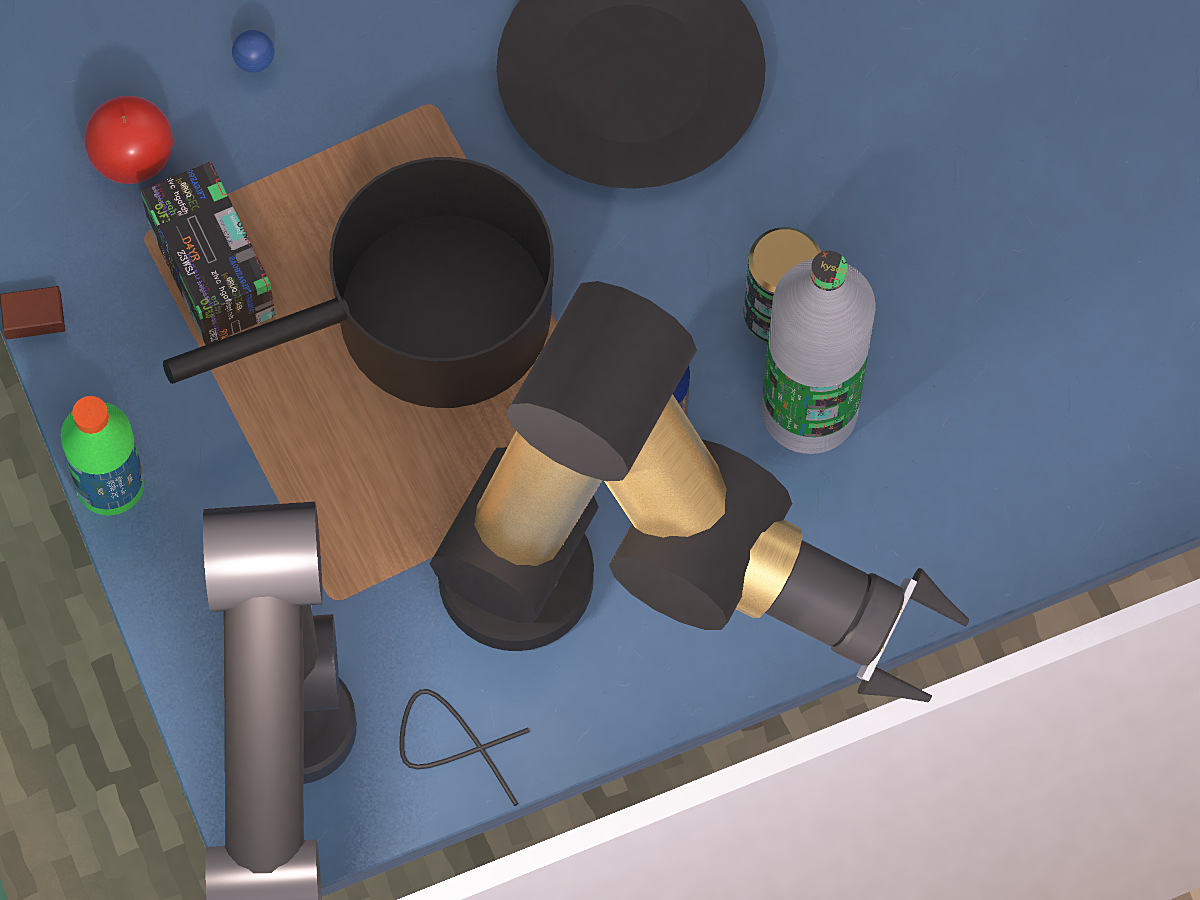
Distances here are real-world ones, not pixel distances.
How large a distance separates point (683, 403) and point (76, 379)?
0.56 metres

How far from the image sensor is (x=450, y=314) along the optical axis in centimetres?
379.8

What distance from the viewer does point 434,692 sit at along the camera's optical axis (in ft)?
12.02

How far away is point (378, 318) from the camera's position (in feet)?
12.45

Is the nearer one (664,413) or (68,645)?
(664,413)

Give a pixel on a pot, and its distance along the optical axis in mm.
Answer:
(425, 286), 3808 mm

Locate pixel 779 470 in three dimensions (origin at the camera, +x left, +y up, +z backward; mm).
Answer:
(-162, -18, -3747)

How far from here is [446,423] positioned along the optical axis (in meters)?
3.76

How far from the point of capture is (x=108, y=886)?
179.78 inches

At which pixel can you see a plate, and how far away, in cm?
(631,85), 388.7 cm

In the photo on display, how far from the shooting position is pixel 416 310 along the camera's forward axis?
3799 millimetres

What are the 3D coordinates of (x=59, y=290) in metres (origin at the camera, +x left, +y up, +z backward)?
(0.492, 0.145, -3.788)

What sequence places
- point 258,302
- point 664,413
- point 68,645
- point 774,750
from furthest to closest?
1. point 68,645
2. point 258,302
3. point 774,750
4. point 664,413

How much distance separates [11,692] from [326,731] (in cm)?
111.6

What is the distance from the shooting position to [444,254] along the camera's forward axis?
382.0 centimetres

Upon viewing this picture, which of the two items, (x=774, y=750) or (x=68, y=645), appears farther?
(x=68, y=645)

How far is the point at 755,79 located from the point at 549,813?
106.0cm

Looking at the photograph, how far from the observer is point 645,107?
3878 mm

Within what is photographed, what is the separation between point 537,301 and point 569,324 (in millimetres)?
640
